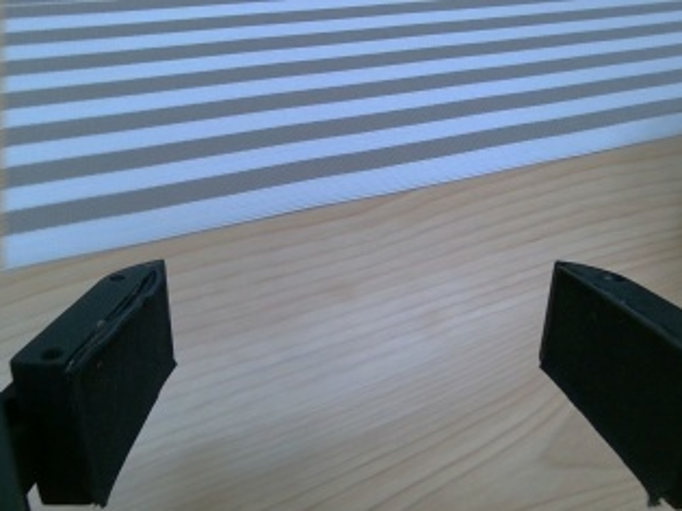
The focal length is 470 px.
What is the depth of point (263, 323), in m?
0.164
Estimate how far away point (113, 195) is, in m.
0.183
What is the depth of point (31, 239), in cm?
16.8
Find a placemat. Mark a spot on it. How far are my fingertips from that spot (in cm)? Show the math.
Where the fingertips would meet: pixel (356, 291), depth ≈ 11.4 cm
Placemat: pixel (345, 98), depth ≈ 23.3 cm
Ahead = object depth - fingertip depth = 23.3 - 11.4 = 11.9 cm
Right of the fingertips ≈ 0.5 cm
Down from the fingertips ≈ -8.8 cm
Total distance = √(ahead² + right² + down²) = √(11.9² + 0.5² + (-8.8)²) = 14.8 cm
